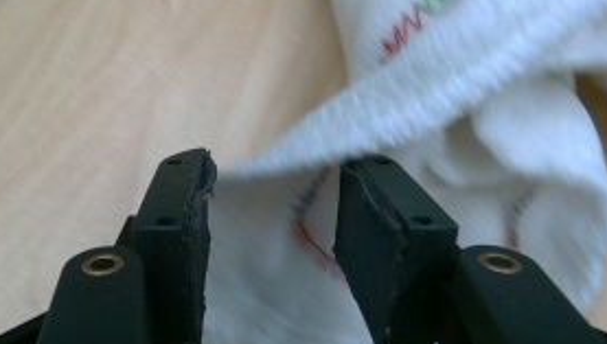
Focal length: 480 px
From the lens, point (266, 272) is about 100 millimeters away.
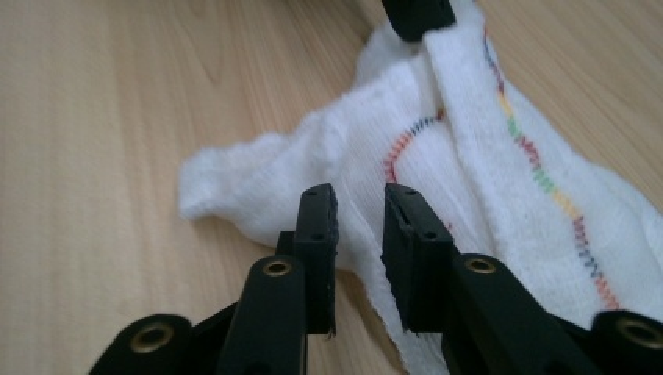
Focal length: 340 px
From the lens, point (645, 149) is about 188 millimeters away.
